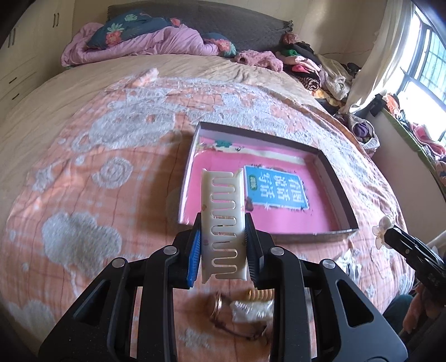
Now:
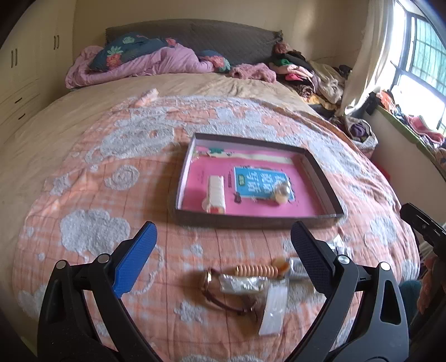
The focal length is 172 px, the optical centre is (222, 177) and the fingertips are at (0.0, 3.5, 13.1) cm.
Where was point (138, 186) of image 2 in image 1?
[131, 184]
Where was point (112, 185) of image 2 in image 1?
[100, 182]
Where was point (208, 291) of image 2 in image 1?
[218, 320]
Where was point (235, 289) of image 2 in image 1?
[249, 319]
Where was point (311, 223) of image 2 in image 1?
[325, 237]
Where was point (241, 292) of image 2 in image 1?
[255, 321]
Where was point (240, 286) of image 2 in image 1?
[255, 316]
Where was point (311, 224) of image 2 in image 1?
[326, 238]
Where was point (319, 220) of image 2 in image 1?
[335, 235]
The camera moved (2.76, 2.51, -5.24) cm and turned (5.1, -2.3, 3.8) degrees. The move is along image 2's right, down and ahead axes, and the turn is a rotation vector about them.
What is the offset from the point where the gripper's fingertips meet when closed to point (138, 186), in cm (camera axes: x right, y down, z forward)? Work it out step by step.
In image 1: (131, 184)
Lens distortion: noticeable, but triangulation still works here
Corrected for the turn = (131, 184) rotated by (-5.1, 2.3, -3.8) degrees = (140, 205)
Shift in y = 205 - 186 = 19 px
Pixels from centre = 205 - 177 = 28 px
Depth = (focal length * move down - pixels from centre * move ahead) / shift = (172 * 2.51 - 28 * (-5.24)) / 19 = (431.72 - (-146.72)) / 19 = 578.44 / 19 = 30.4 cm
Right of the camera ~ -16.1 cm
Down from the camera ~ 1.8 cm
From the fingertips = (right, down, depth) - fingertips = (-16.1, 1.8, 30.4) - (0.0, 3.5, 13.1) = (-16.1, -1.7, 17.3) cm
If I closed now, would that point be between the fingertips? no
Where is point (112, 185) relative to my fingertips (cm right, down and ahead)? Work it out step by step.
In image 1: (100, 182)
Lens distortion: noticeable, but triangulation still works here
Corrected for the turn = (100, 182) rotated by (-5.1, 2.3, -3.8) degrees = (110, 205)
Shift in y = 205 - 185 = 20 px
Pixels from centre = 205 - 177 = 28 px
Depth = (focal length * move down - pixels from centre * move ahead) / shift = (172 * 2.51 - 28 * (-5.24)) / 20 = (431.72 - (-146.72)) / 20 = 578.44 / 20 = 28.9 cm
Right of the camera ~ -21.7 cm
Down from the camera ~ 1.7 cm
From the fingertips = (right, down, depth) - fingertips = (-21.7, 1.7, 28.9) - (0.0, 3.5, 13.1) = (-21.7, -1.8, 15.8) cm
If I closed now, would that point be between the fingertips? no
